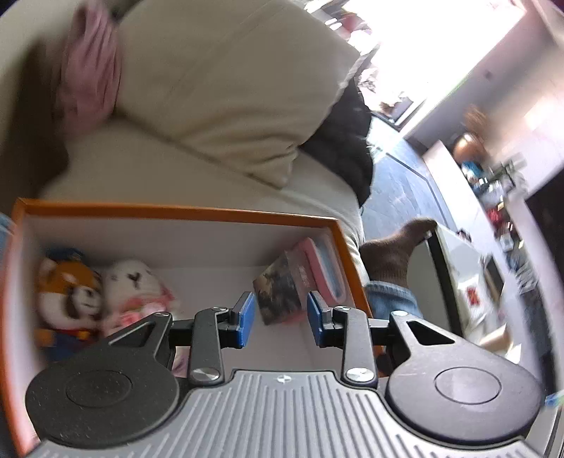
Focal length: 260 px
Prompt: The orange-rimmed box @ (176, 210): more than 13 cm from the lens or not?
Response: Yes.

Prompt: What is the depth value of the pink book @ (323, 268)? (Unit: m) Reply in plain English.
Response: Relative to the camera, the pink book @ (323, 268) sits at a depth of 0.24 m.

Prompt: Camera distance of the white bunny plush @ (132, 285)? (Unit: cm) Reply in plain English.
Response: Along the camera's viewing axis, the white bunny plush @ (132, 285) is 19 cm out.

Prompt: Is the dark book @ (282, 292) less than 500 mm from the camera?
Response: Yes.

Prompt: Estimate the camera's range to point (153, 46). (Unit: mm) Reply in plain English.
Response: Point (153, 46) lies at roughly 278 mm from the camera.

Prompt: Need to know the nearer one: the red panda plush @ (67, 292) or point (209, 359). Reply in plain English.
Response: Of the two, the red panda plush @ (67, 292) and point (209, 359), the one nearest the camera is point (209, 359).

